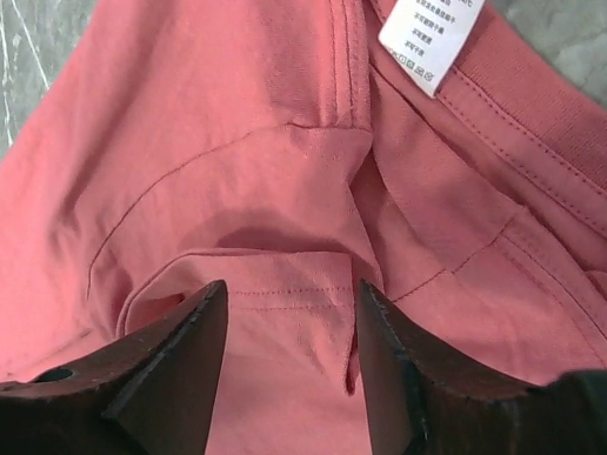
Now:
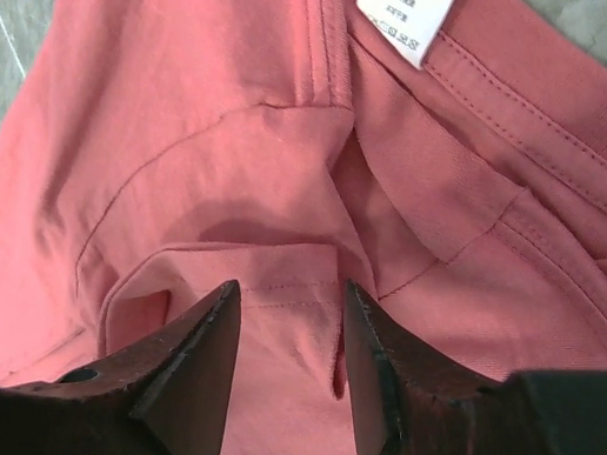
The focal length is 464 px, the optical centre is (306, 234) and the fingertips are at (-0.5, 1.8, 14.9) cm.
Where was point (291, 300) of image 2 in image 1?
[308, 303]
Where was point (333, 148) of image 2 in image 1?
[353, 166]
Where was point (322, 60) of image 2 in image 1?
[346, 86]
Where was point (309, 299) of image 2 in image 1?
[325, 302]
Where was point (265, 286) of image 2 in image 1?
[284, 289]
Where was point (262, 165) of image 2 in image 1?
[285, 178]
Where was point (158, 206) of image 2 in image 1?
[177, 213]
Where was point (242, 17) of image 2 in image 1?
[274, 44]
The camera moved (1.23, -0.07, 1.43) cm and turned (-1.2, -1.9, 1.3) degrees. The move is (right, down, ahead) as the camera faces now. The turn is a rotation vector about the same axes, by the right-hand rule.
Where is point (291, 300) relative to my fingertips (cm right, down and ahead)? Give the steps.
Same point in image 1: (308, 303)
Lens distortion: small
Corrected for the turn = (308, 303) rotated by (1.2, 1.9, -1.3) degrees = (325, 293)
Shift in x = 325 - 291 = 34 px
Pixels from centre = 325 - 306 = 19 px
Depth = (focal length · move right - pixels from centre · move ahead) / shift = (464 · 1.23 - 19 · 1.43) / 34 = (570.72 - 27.17) / 34 = 543.55 / 34 = 16.0 cm
Right of the camera = (x - centre x) · depth / focal length = (291 - 306) · 16.0 / 464 = -0.5 cm
Down from the camera = (y - centre y) · depth / focal length = (300 - 234) · 16.0 / 464 = 2.3 cm
Offset = (right, down, depth) - fingertips = (-0.5, 2.3, 16.0) - (-0.5, 1.8, 14.9) = (0.0, 0.5, 1.1) cm
Between the fingers? maybe
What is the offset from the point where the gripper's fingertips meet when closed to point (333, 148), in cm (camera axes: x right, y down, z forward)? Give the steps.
Same point in image 1: (353, 166)
Lens distortion: small
Corrected for the turn = (353, 166) rotated by (1.2, 1.9, -1.3) degrees = (367, 155)
Shift in x = 367 - 333 = 34 px
Pixels from centre = 367 - 306 = 61 px
Depth = (focal length · move right - pixels from centre · move ahead) / shift = (464 · 1.23 - 61 · 1.43) / 34 = (570.72 - 87.23) / 34 = 483.49 / 34 = 14.2 cm
Right of the camera = (x - centre x) · depth / focal length = (333 - 306) · 14.2 / 464 = 0.8 cm
Down from the camera = (y - centre y) · depth / focal length = (148 - 234) · 14.2 / 464 = -2.6 cm
Offset = (right, down, depth) - fingertips = (0.8, -2.6, 14.2) - (-0.5, 1.8, 14.9) = (1.3, -4.4, -0.7) cm
Between the fingers? no
